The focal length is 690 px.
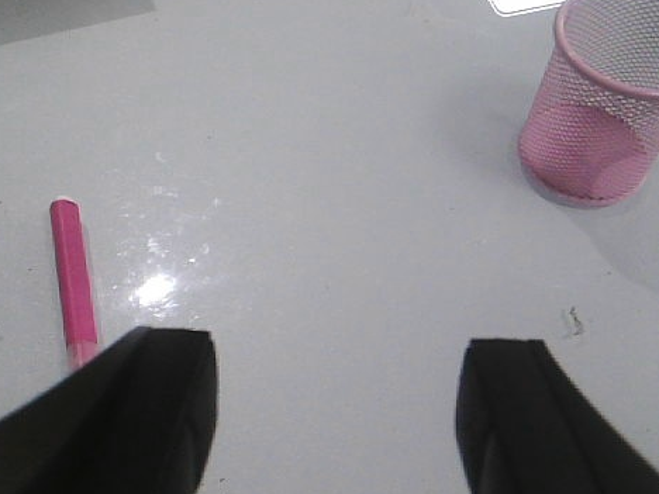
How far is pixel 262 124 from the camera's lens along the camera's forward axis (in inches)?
17.93

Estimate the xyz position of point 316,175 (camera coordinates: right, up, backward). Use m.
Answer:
(-0.008, 0.045, -0.433)

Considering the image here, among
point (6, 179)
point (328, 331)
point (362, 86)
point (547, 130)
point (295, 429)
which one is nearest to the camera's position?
point (295, 429)

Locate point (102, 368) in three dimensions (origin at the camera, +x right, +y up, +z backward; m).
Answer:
(-0.032, -0.017, -0.100)

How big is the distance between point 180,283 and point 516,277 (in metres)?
0.19

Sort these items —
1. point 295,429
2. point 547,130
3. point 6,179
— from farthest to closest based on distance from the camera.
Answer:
point 6,179 > point 547,130 > point 295,429

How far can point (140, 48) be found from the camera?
0.49 m

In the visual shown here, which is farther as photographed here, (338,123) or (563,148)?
(338,123)

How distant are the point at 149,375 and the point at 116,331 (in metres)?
0.29

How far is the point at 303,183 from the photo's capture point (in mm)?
430

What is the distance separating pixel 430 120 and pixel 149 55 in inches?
7.97

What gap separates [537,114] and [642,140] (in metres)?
0.07

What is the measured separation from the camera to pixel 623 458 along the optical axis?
8.5 centimetres

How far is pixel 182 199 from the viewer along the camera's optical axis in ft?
1.39

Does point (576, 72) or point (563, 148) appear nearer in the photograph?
point (576, 72)

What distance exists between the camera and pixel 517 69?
19.06 inches

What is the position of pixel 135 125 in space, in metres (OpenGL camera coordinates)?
(-0.127, 0.079, -0.453)

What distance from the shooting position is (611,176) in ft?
1.31

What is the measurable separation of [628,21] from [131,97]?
316 millimetres

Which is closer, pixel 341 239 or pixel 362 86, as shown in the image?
pixel 341 239

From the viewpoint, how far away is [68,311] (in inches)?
14.61

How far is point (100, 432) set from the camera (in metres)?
0.09

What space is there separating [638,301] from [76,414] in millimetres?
363
